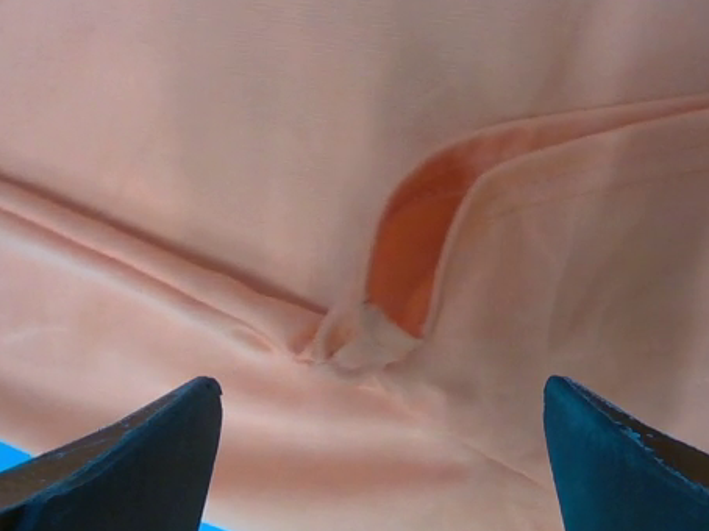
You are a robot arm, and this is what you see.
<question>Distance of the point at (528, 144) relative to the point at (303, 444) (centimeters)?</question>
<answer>11.9 centimeters</answer>
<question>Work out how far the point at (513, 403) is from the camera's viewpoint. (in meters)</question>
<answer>0.170 meters</answer>
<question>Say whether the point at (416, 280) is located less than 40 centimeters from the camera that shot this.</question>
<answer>Yes</answer>
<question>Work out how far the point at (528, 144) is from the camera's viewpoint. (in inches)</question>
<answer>5.8 inches</answer>
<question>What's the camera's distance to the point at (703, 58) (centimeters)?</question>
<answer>12.6 centimeters</answer>
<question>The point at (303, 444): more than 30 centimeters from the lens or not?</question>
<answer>No</answer>
